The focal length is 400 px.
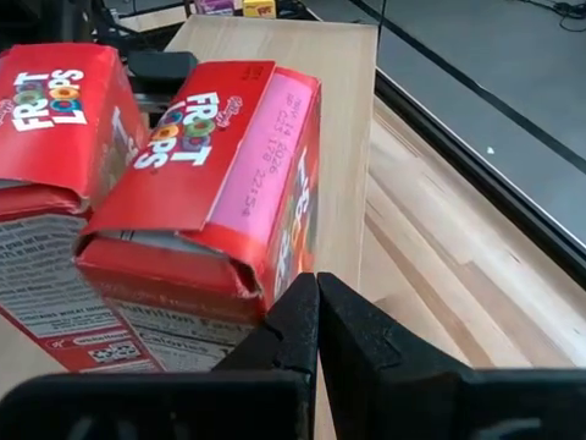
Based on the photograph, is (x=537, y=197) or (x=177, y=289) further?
(x=537, y=197)

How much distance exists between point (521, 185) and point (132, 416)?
6.251 feet

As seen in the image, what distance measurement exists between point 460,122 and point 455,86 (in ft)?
1.071

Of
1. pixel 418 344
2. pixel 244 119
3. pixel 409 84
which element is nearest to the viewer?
pixel 418 344

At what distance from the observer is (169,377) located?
3.5 cm

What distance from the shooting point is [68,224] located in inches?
3.41

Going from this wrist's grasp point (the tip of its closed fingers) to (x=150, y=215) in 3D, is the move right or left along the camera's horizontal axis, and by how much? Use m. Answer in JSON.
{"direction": "left", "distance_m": 0.036}

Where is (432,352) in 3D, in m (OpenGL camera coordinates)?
(0.023, -0.021, -0.065)

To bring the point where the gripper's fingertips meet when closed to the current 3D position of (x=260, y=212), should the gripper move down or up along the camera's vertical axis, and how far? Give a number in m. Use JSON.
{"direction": "up", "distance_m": 0.020}

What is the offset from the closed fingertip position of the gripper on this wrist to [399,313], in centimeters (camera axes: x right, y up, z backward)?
(8.9, -6.6, -25.1)

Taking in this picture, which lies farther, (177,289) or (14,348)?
(14,348)

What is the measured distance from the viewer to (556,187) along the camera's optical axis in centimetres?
165.5

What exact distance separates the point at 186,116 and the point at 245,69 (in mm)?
25

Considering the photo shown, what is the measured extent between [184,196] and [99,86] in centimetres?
4.7

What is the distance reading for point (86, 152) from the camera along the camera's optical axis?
0.292 ft

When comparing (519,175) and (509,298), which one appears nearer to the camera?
(509,298)

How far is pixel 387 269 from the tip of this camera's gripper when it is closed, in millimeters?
294

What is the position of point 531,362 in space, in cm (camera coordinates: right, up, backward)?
(19.8, -11.8, -33.2)

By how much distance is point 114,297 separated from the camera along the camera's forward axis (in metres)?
0.088

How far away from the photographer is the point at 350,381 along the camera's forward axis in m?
0.071

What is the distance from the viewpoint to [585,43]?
2397 millimetres

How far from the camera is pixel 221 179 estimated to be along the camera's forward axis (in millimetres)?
85

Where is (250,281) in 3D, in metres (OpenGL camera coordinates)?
(-0.009, -0.012, -0.080)

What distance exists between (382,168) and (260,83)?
39.0 centimetres

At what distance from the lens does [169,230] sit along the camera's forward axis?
7.6 cm

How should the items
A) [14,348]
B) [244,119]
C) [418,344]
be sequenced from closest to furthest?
[418,344] → [244,119] → [14,348]

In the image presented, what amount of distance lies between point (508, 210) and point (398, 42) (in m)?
2.381
